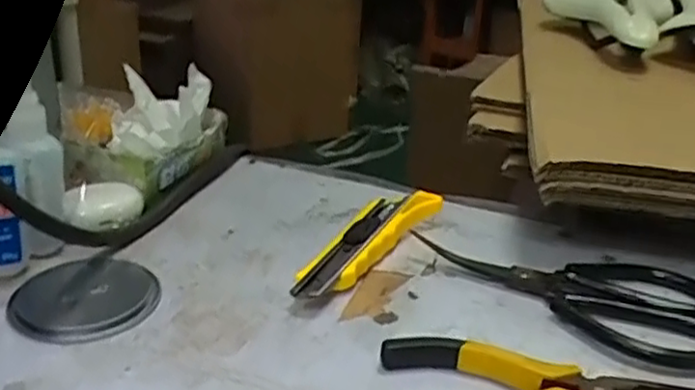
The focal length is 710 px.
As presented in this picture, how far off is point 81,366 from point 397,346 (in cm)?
15.9

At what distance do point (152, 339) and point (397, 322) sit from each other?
0.449 feet

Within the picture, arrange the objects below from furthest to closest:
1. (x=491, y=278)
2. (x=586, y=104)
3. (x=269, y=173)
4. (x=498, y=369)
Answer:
1. (x=586, y=104)
2. (x=269, y=173)
3. (x=491, y=278)
4. (x=498, y=369)

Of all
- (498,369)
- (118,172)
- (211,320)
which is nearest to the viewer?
(498,369)

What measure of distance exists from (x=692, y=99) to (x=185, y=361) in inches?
21.20

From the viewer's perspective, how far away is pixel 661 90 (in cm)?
64.3

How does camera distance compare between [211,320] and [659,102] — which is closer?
[211,320]

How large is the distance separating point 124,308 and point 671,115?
1.724 feet

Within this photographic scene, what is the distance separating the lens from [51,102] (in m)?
0.481

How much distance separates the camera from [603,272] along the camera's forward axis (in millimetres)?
453

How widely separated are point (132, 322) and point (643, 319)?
29.2 centimetres

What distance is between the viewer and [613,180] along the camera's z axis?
0.438m

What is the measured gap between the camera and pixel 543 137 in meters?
0.861

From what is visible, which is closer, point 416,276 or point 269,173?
point 416,276

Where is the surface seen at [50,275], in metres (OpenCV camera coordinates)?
(-0.183, 0.050, 0.437)

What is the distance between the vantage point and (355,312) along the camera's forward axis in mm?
419

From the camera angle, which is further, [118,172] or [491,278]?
[118,172]

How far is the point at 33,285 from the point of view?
425 mm

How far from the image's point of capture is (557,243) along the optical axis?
1.674 feet

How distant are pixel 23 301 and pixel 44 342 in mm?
49

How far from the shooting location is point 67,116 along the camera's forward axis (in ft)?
1.813

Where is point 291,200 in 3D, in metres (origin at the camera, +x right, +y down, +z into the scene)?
(-0.043, 0.004, 0.555)

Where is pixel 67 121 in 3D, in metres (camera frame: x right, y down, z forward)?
(-0.219, -0.058, 0.553)
